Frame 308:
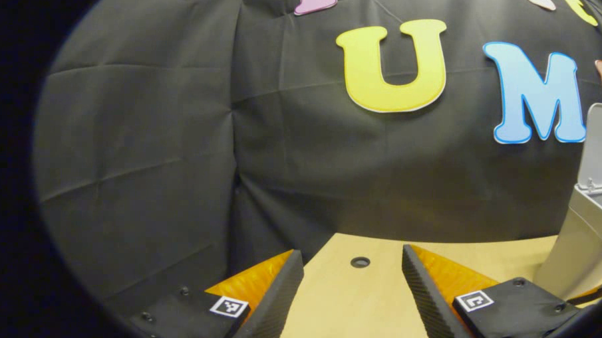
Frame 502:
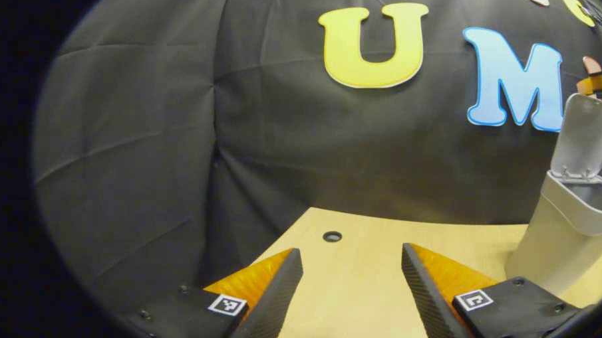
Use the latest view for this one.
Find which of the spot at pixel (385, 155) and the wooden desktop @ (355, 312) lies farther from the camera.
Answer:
the spot at pixel (385, 155)
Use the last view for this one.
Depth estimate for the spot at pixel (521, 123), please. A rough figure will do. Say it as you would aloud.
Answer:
thirty-five centimetres
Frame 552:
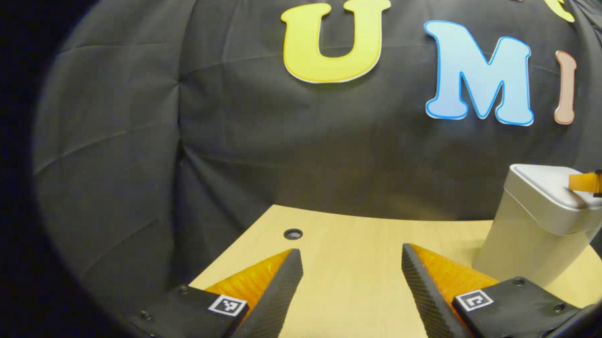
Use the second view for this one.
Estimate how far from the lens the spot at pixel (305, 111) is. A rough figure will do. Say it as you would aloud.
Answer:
sixty-nine centimetres
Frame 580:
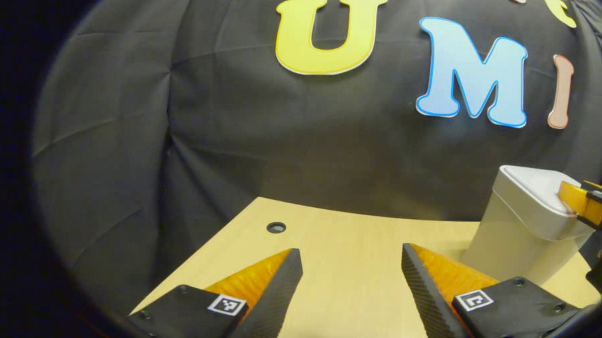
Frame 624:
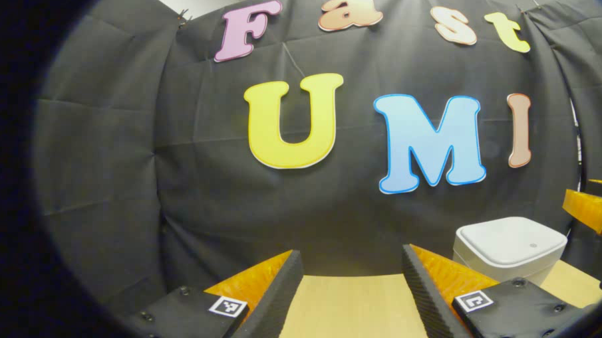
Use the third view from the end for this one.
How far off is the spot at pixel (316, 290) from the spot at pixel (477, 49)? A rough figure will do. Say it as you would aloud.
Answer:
eighty-seven centimetres
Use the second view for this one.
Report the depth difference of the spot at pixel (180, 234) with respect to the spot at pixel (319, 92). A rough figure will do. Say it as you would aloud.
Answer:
fifteen centimetres
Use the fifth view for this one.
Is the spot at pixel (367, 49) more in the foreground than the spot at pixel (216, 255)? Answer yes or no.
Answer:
yes
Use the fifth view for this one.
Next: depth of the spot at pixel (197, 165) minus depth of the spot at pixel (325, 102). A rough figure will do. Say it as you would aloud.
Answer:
thirteen centimetres
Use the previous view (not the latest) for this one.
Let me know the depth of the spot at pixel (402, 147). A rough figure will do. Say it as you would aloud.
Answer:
fifty-five centimetres
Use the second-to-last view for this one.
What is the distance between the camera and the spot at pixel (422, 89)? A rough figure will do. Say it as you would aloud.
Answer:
forty-seven centimetres
